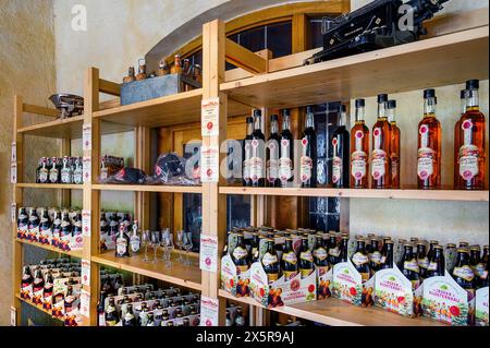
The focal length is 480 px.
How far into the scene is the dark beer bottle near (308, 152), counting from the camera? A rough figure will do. 1.7 m
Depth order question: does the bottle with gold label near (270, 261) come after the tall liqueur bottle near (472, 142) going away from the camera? Yes
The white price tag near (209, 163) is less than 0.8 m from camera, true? No
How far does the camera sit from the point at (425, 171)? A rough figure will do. 1.5 m
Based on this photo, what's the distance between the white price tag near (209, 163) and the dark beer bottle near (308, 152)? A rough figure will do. 0.4 m
